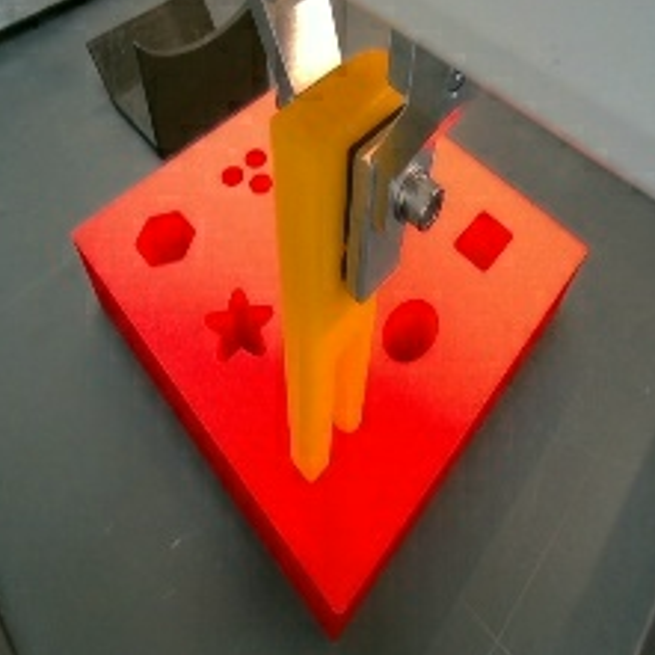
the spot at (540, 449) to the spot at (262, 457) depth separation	6 cm
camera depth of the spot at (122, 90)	42 cm
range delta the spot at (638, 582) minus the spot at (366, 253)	12 cm
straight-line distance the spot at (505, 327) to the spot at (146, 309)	20 cm
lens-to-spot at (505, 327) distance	26 cm
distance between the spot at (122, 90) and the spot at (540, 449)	41 cm
